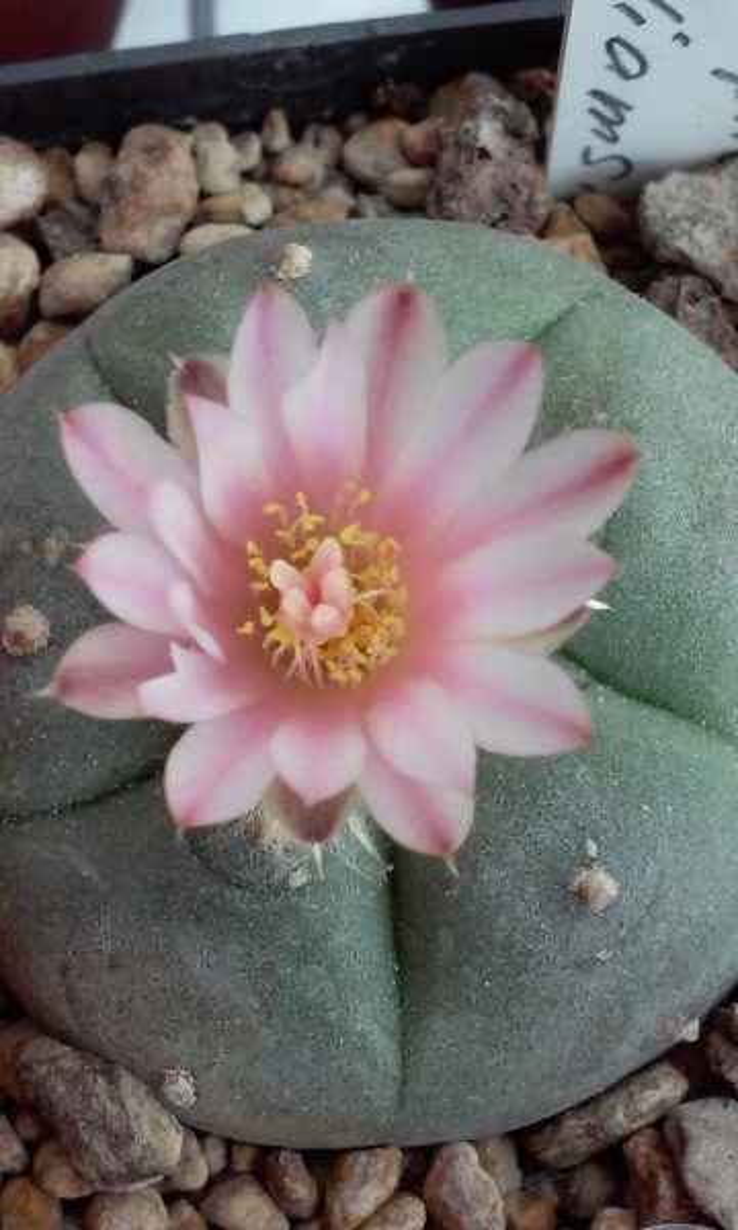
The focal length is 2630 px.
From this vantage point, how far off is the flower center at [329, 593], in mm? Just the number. 115
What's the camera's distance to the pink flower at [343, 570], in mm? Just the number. 116
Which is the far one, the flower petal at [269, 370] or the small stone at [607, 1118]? small stone
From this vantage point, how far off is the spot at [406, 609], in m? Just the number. 0.120
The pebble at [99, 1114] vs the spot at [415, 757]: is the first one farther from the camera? Yes
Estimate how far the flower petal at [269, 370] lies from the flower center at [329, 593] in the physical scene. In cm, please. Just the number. 1.0
